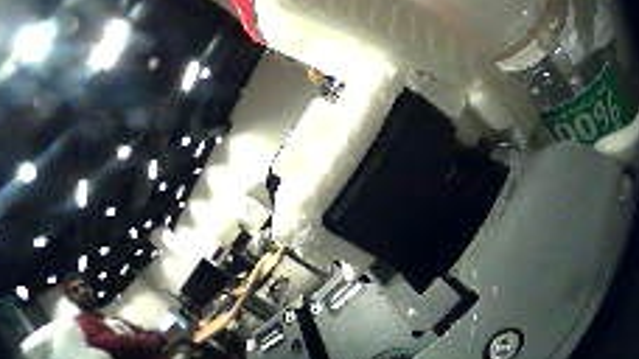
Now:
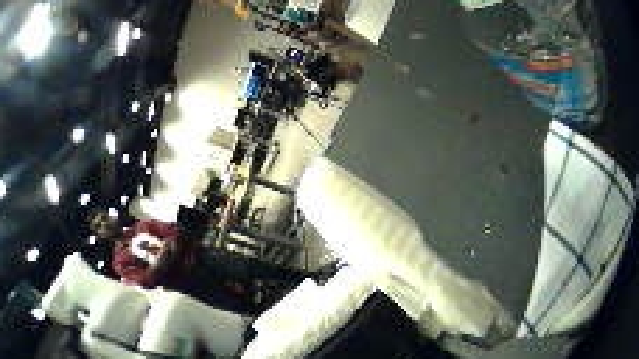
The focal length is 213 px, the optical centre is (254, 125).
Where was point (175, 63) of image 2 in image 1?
[234, 108]
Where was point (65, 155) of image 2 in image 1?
[105, 166]
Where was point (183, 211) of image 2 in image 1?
[203, 265]
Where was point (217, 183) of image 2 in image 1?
[244, 237]
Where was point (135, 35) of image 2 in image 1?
[204, 74]
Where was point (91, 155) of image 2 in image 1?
[129, 174]
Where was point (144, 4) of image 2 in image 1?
[214, 43]
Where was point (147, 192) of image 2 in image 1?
[173, 224]
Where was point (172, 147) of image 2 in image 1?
[211, 188]
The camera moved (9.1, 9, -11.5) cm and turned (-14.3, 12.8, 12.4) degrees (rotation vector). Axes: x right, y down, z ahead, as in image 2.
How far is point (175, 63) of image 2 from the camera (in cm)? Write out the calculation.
Match in image 1: (234, 108)
Lens distortion: small
Without the rotation = (234, 108) rotated by (14.3, -12.8, -12.4) degrees = (172, 61)
Shift in x = 172 − 175 = -3 px, too small to triangulate
Estimated depth ≈ 582.0 cm
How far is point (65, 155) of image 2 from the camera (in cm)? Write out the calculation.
Match in image 1: (105, 166)
Lens distortion: too large to triangulate
Estimated depth ≈ 315.8 cm
